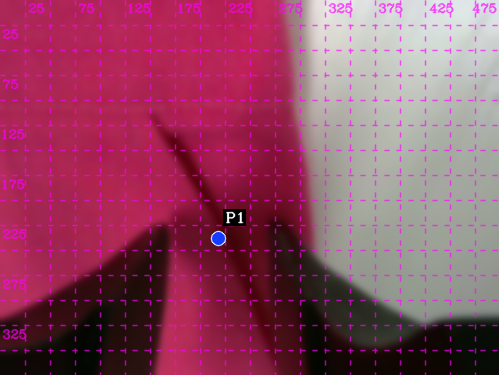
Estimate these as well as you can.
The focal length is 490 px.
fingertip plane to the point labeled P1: 0.6 centimetres
